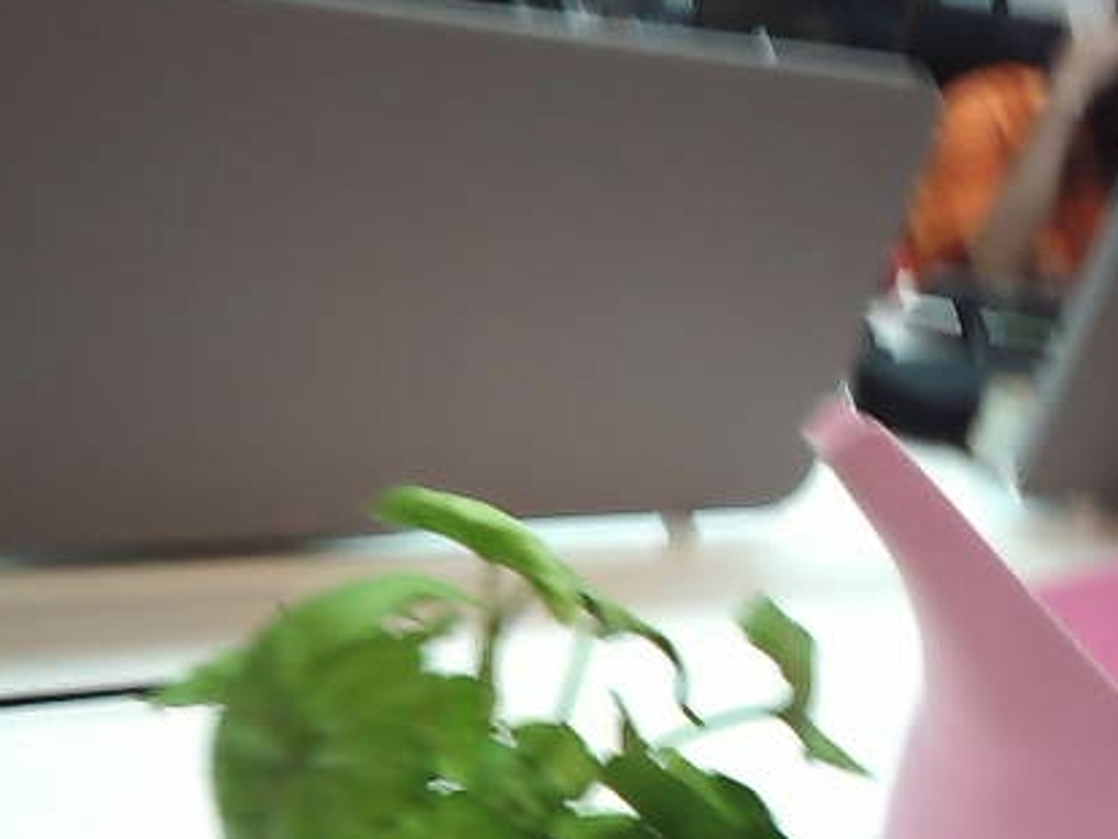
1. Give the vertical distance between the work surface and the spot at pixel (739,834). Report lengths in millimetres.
208mm
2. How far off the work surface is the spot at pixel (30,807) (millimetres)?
0mm
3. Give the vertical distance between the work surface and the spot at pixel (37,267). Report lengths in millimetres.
197mm
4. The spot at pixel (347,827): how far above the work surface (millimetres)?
242mm
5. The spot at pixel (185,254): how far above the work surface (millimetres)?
208mm
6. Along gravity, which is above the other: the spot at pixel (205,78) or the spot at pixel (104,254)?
the spot at pixel (205,78)
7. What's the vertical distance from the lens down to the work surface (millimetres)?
393mm
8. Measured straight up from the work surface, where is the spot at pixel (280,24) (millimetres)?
325mm
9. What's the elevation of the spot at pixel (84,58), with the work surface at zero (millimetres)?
301mm
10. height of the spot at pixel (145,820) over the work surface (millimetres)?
0mm
